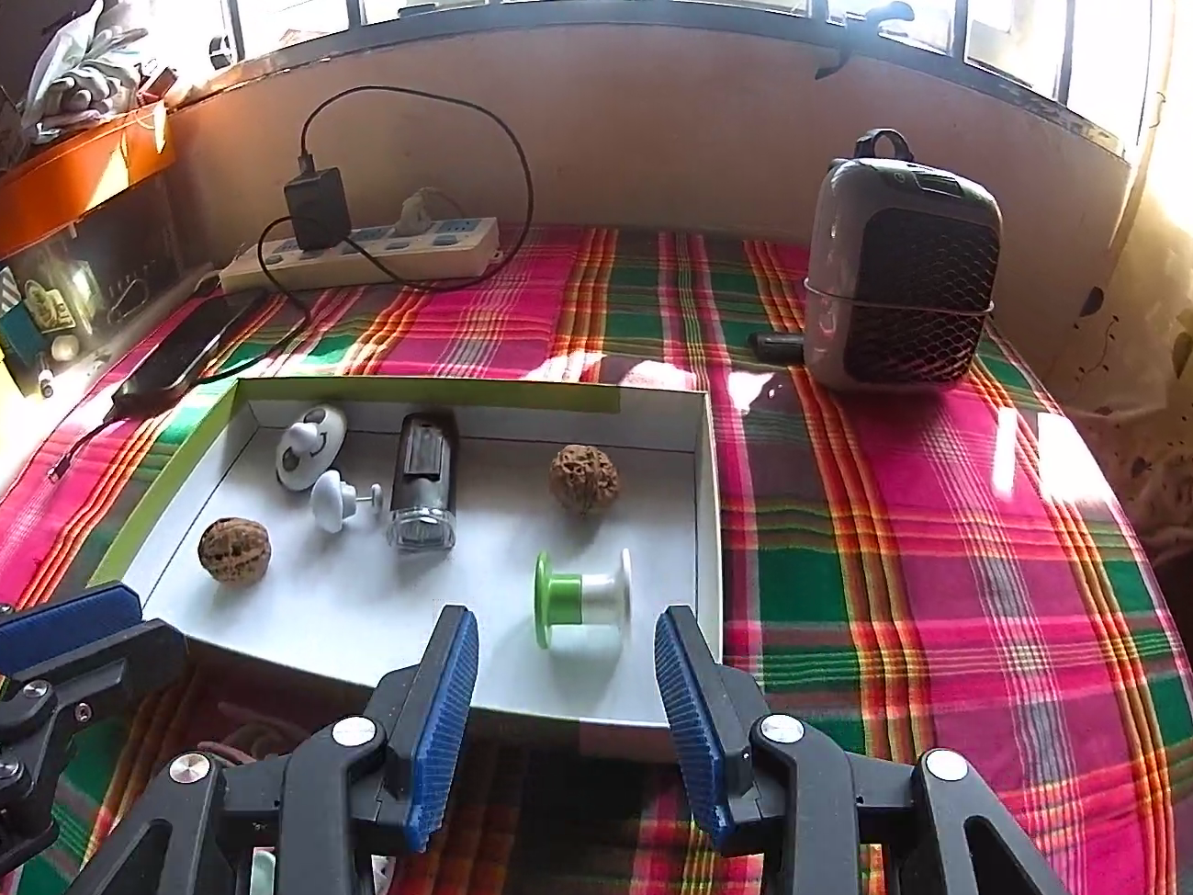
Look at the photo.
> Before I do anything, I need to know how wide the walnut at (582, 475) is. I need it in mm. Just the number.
28
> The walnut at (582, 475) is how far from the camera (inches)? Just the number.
8.6
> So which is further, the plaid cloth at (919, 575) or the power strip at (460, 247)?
power strip
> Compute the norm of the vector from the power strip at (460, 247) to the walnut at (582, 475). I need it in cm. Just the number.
26.3
